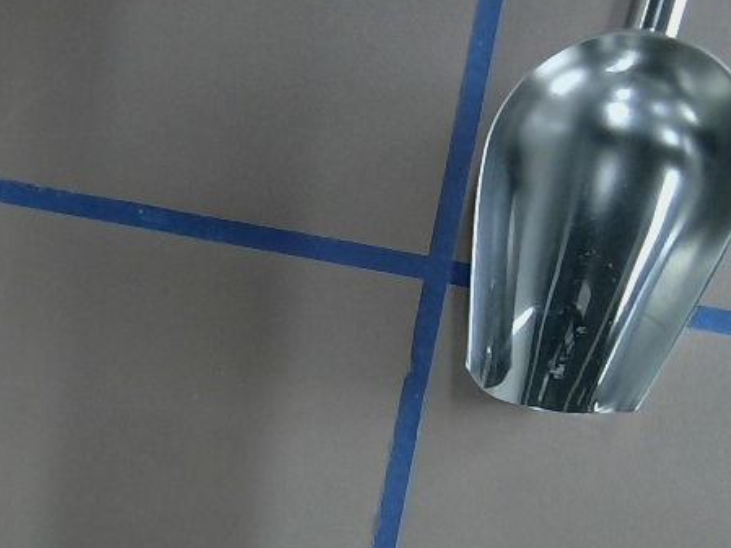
The camera sees the point at (56, 426) at a depth of 31.3cm.
The range from the camera to the point at (391, 513) is 31.6cm.
The picture puts the point at (12, 434) at a depth of 31.2cm.
